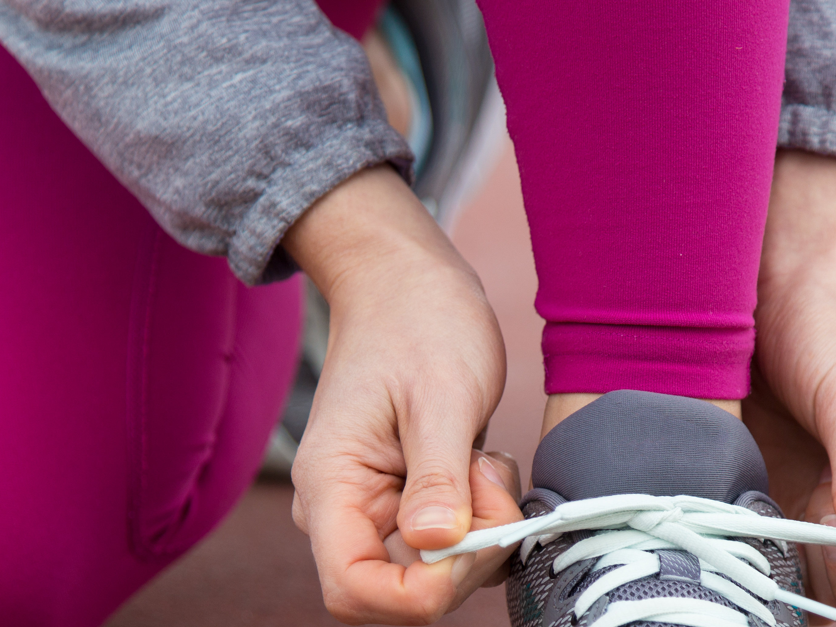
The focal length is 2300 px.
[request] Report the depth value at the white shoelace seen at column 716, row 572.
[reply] 62.2cm
